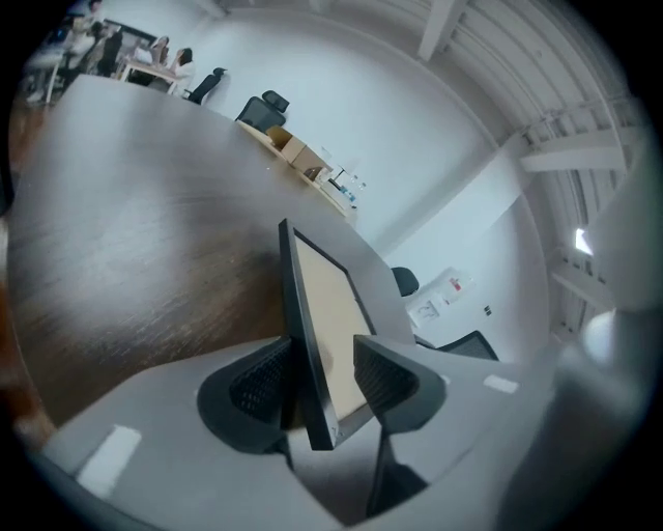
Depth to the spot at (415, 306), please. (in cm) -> About 157.8 centimetres from the camera.
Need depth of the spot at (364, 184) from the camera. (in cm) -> 99.8 centimetres or so.
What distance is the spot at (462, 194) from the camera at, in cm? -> 113.0 centimetres.
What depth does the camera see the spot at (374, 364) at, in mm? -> 75 millimetres or so.
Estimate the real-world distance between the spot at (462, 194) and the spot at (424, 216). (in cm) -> Around 43.9 centimetres, point to point.
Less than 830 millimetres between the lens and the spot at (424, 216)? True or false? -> False
